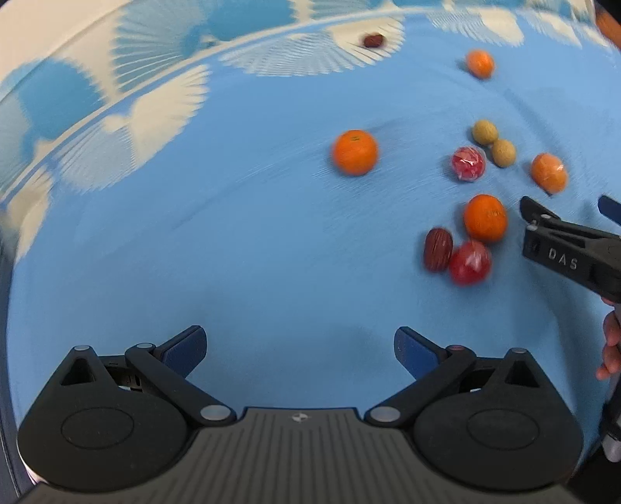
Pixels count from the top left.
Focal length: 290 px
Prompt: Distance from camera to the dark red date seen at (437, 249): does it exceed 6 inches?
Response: Yes

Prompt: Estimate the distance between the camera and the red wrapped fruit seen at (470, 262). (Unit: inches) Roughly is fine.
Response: Around 7 inches

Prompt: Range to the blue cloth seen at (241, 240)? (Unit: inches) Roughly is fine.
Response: Around 9 inches

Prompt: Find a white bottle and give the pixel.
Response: White bottle not visible

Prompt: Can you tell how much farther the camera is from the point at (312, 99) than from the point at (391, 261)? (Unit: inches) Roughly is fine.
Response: Around 3 inches

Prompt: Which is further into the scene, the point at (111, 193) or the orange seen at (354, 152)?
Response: The point at (111, 193)

